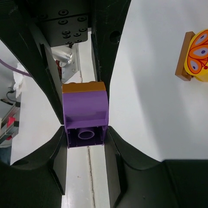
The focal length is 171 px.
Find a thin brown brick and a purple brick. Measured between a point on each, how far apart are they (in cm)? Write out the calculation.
Thin brown brick: at (184, 58), depth ≈ 23.5 cm
Purple brick: at (84, 112), depth ≈ 11.7 cm
Difference in the image plane ≈ 15.2 cm
Depth difference = 23.5 - 11.7 = 11.8 cm
Straight-line distance = √(difference in the image plane² + depth difference²) = √(15.2² + 11.8²) = 19.2 cm
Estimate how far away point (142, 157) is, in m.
0.080
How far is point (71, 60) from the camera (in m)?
0.539
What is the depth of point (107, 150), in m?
0.122
